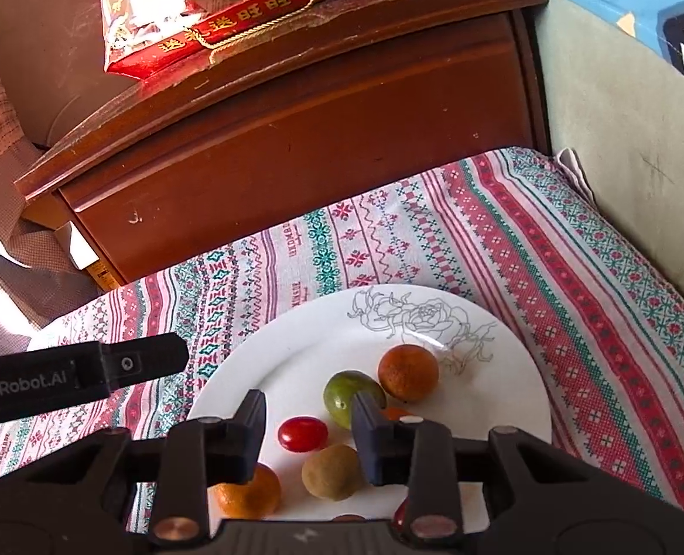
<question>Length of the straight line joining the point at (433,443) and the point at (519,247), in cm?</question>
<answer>That's roughly 23.2 cm.</answer>
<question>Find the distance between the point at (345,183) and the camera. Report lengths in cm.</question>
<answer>Looks like 37.5 cm.</answer>
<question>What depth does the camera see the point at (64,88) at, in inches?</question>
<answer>Roughly 25.5 in from the viewpoint.</answer>
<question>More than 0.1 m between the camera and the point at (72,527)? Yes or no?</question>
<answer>No</answer>
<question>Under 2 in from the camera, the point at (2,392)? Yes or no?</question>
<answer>No</answer>
